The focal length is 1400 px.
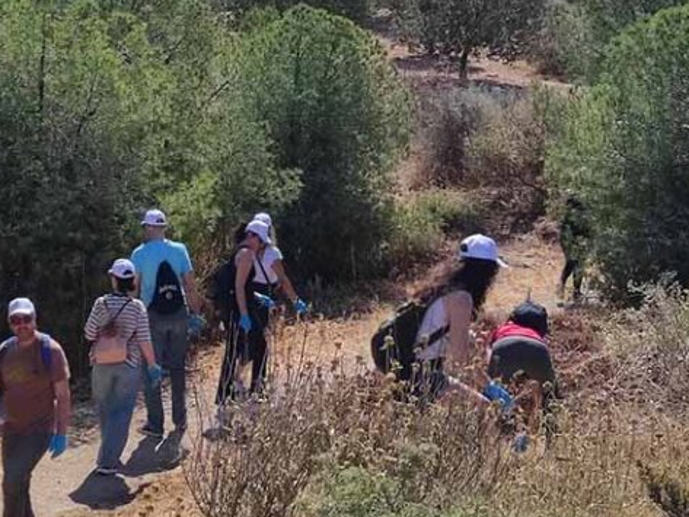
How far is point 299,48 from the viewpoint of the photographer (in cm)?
1638

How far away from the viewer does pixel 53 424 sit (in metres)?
7.55

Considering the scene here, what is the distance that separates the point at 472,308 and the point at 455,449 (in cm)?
130

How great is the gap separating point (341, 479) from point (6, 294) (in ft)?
23.9

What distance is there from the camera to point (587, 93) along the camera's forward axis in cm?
1548

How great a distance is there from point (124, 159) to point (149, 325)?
329 cm

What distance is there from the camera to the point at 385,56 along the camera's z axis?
57.1 ft

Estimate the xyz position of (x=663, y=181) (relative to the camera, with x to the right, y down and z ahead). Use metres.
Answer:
(3.13, -0.76, 13.99)

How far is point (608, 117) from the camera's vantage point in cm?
1444

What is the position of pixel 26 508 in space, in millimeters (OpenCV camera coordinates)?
(-1755, 1386, 7621)

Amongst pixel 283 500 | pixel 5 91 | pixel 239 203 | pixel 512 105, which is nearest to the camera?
pixel 283 500

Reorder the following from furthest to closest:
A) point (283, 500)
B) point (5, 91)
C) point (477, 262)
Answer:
point (5, 91)
point (477, 262)
point (283, 500)

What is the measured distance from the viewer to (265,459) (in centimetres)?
590

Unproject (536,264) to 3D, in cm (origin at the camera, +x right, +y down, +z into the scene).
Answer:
(247, 8, 1819)

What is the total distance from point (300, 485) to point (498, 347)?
6.33 feet

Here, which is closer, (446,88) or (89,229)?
(89,229)

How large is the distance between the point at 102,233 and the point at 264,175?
325 centimetres

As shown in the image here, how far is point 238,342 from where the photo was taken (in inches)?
392

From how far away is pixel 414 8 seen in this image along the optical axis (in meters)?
29.7

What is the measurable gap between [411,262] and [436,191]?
2.92m

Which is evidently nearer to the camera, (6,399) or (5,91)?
(6,399)

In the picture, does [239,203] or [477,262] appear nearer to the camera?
[477,262]

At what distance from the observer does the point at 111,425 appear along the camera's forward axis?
8842 millimetres
